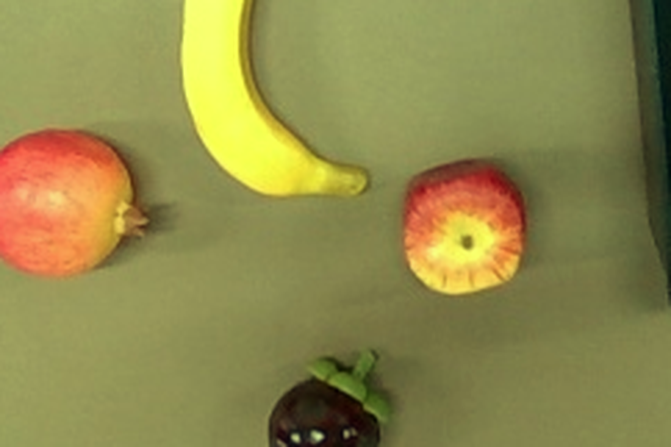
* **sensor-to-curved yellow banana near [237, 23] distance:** 558 mm
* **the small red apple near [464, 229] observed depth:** 537 mm
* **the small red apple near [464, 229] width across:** 61 mm
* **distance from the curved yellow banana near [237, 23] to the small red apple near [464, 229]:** 158 mm
